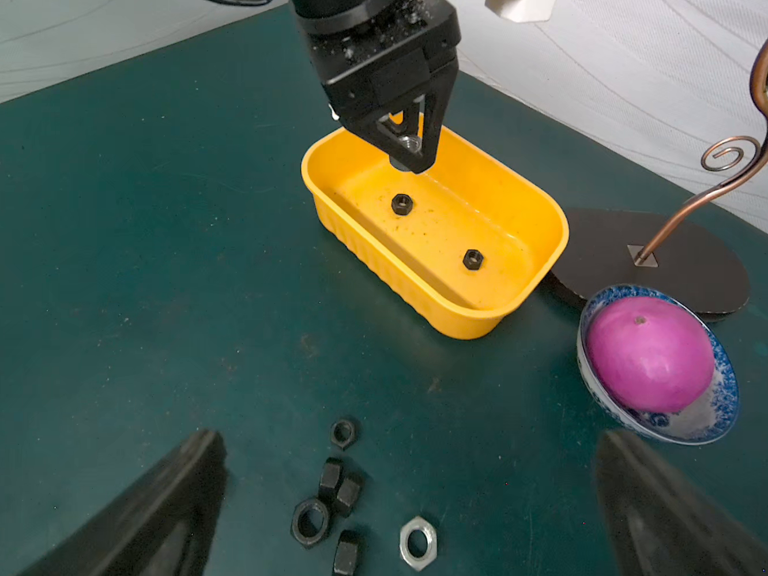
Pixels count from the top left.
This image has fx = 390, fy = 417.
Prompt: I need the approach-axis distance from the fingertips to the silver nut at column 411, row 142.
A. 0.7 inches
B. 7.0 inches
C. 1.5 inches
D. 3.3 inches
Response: B.

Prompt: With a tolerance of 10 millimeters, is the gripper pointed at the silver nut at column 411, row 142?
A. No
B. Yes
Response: A.

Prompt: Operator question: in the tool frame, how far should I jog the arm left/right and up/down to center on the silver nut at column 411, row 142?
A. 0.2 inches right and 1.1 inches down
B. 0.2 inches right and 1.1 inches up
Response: B.

